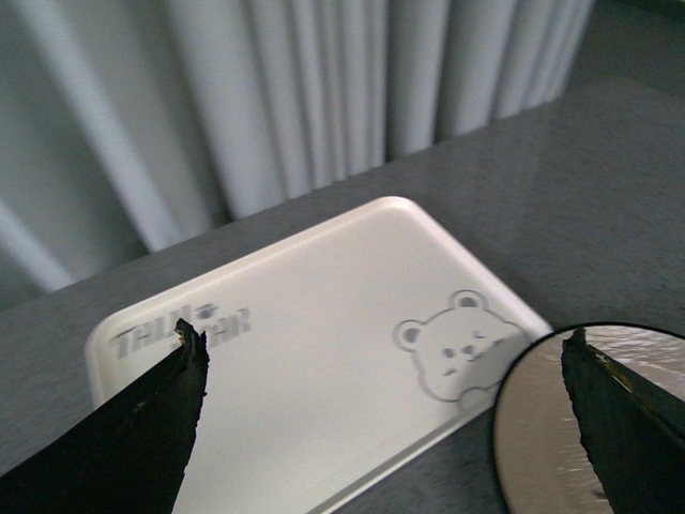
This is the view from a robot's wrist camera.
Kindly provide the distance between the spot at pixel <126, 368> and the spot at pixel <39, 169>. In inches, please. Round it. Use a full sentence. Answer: The spot at pixel <126, 368> and the spot at pixel <39, 169> sit about 8 in from each other.
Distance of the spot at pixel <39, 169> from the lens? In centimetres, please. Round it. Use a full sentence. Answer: The spot at pixel <39, 169> lies at roughly 40 cm from the camera.
